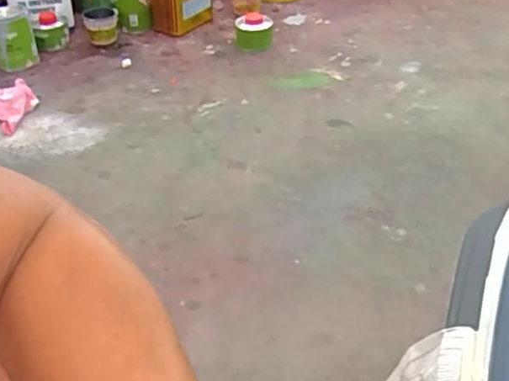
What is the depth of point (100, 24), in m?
1.583
